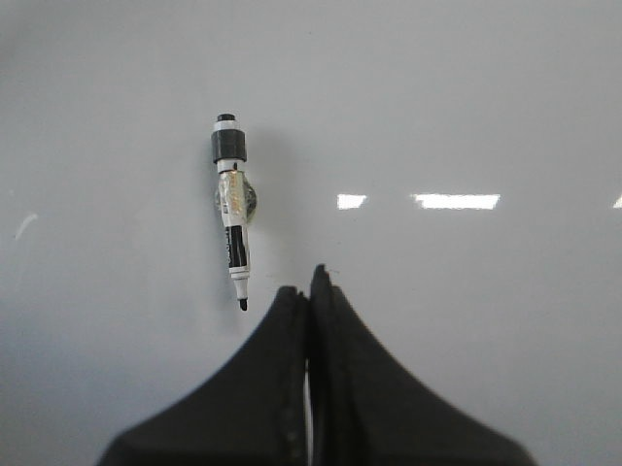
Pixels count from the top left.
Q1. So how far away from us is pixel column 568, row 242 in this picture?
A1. Close to 35.5 cm.

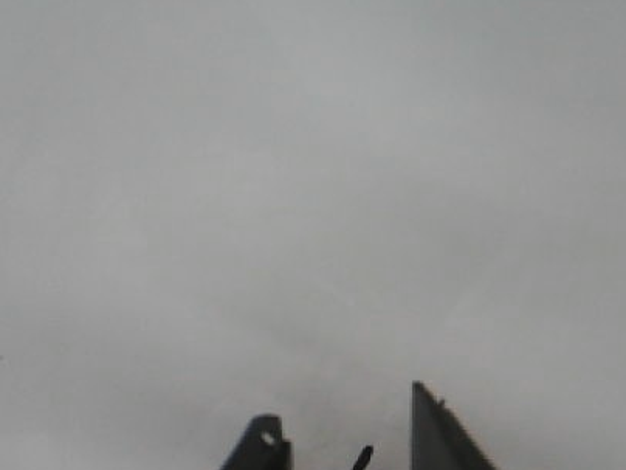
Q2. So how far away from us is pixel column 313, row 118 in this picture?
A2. Close to 19.1 cm.

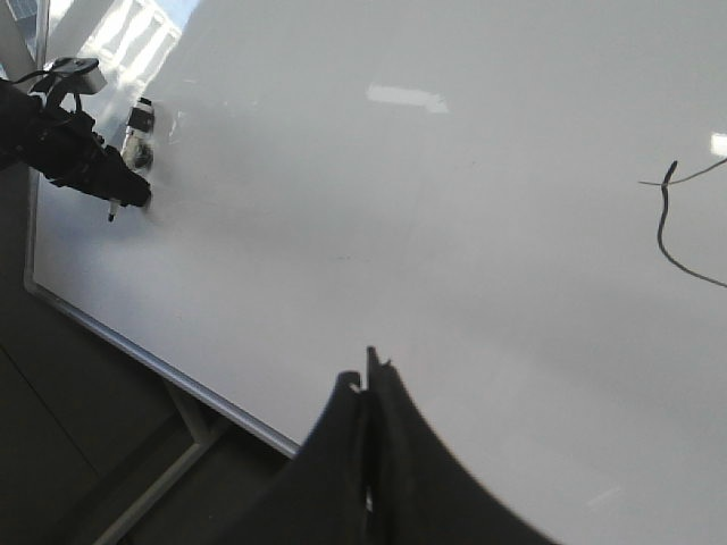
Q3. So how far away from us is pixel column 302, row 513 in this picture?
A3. Close to 6.7 cm.

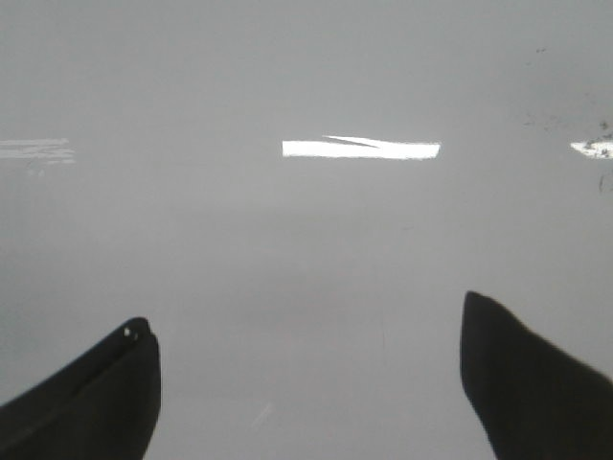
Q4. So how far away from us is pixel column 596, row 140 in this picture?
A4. Close to 39.1 cm.

